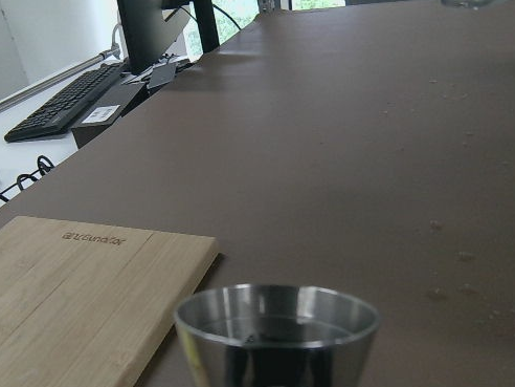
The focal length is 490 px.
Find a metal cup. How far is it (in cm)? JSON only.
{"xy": [275, 353], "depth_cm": 9.5}
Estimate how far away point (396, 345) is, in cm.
32.2
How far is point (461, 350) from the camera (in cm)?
31.0
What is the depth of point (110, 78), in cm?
130.1
